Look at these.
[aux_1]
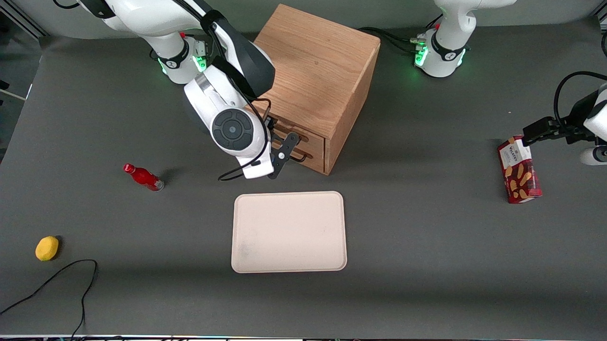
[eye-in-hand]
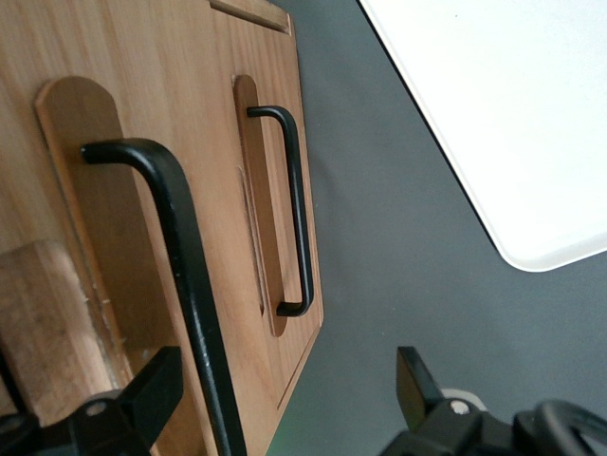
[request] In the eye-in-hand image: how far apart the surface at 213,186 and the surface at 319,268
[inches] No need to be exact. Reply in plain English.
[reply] I'd say 10 inches.
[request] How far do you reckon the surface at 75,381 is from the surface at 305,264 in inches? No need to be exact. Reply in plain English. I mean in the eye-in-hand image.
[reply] Straight line: 7 inches.
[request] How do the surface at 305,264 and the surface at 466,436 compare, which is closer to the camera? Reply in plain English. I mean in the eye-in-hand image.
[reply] The surface at 466,436, I think.
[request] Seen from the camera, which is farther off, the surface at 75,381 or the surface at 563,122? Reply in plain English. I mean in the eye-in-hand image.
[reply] The more distant is the surface at 563,122.
